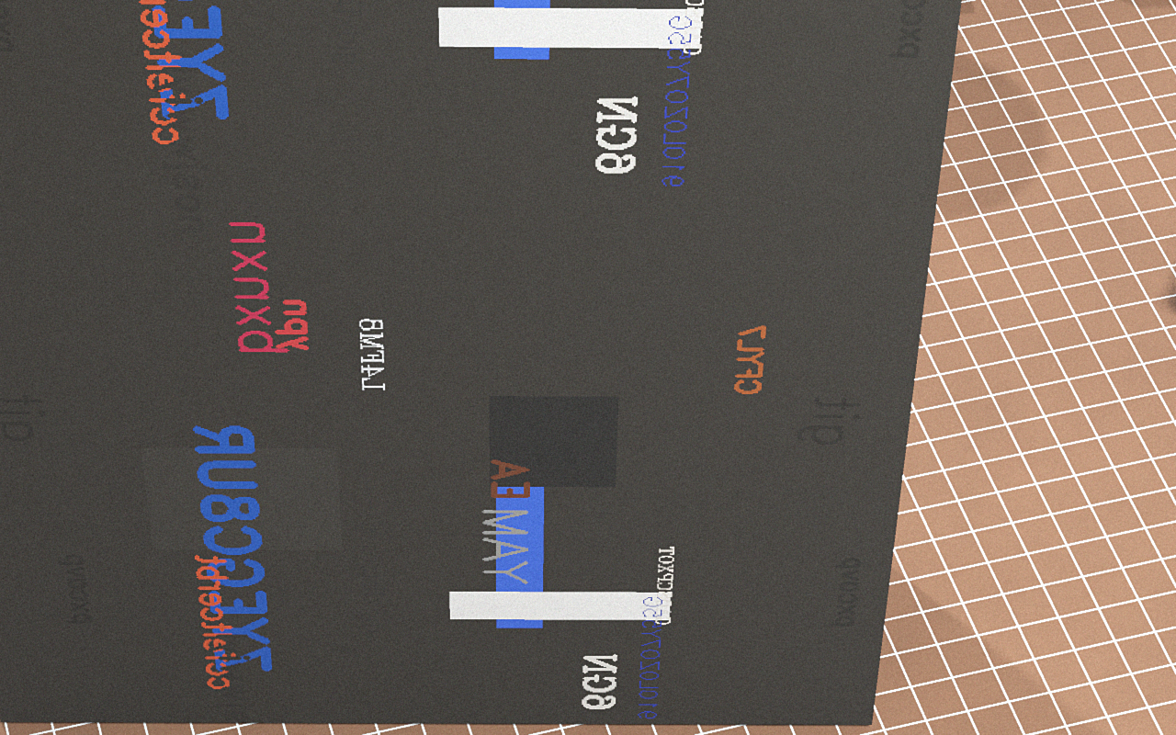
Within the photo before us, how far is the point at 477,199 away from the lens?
72.1 cm

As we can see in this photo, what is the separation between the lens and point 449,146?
0.71 metres

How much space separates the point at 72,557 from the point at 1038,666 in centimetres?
23.9

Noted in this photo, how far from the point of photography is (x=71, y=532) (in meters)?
0.80

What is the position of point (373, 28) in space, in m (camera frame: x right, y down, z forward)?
(-0.042, -0.066, 0.687)

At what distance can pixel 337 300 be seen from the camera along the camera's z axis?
2.435 feet

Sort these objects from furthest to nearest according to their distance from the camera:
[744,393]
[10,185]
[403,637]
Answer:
[403,637]
[744,393]
[10,185]

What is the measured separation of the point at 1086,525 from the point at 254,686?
21.8 cm

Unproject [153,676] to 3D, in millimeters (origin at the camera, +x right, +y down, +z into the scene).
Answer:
(-103, 73, 835)

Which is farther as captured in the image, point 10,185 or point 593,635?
point 593,635

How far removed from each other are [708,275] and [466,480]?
3.28 inches

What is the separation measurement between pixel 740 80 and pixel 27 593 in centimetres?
22.5

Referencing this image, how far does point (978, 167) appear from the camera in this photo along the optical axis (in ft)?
3.24

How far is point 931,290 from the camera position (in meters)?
0.95

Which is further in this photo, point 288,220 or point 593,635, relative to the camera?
point 593,635

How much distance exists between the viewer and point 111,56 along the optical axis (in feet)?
2.27

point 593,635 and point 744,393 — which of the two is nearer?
point 744,393

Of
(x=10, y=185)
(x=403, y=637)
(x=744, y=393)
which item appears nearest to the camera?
(x=10, y=185)

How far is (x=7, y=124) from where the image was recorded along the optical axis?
0.70 m

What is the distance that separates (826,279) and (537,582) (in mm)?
117

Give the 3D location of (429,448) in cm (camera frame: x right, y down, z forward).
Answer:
(-3.5, 1.8, 77.6)

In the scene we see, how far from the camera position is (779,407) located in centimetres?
76.8

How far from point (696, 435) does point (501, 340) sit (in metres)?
0.05
